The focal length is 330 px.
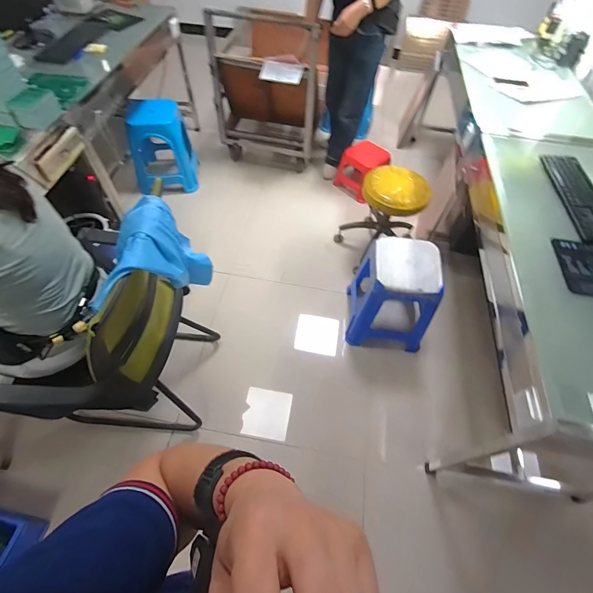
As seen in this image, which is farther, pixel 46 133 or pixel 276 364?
pixel 276 364

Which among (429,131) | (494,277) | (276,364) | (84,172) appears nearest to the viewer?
(494,277)

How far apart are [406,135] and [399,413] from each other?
2.028 meters

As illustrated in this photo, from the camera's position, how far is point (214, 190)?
2.094 m

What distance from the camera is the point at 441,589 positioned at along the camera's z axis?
115.2 centimetres

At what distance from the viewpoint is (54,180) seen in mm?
1239

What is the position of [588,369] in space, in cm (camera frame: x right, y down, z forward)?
(103.2, 25.8, 116.0)

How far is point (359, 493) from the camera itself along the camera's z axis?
131.9 centimetres

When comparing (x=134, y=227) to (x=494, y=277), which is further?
(x=494, y=277)

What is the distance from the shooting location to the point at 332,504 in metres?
1.328

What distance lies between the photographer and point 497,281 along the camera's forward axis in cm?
104.4

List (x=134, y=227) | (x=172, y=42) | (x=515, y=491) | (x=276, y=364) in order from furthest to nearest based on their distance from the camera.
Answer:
1. (x=172, y=42)
2. (x=276, y=364)
3. (x=515, y=491)
4. (x=134, y=227)

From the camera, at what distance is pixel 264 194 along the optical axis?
6.880 feet

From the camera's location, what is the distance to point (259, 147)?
217.1 cm

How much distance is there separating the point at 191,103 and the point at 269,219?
1131mm

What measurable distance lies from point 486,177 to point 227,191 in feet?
4.798

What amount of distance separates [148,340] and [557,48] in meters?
2.423

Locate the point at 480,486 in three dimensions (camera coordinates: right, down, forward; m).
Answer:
(0.708, 0.732, 1.260)

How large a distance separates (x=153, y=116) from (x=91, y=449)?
168.6 cm

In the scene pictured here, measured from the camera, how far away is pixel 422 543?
4.022ft

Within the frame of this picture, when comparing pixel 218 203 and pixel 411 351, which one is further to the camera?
pixel 218 203

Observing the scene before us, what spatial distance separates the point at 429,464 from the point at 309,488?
0.528m

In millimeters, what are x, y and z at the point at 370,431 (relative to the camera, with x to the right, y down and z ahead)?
(323, 589, 1429)
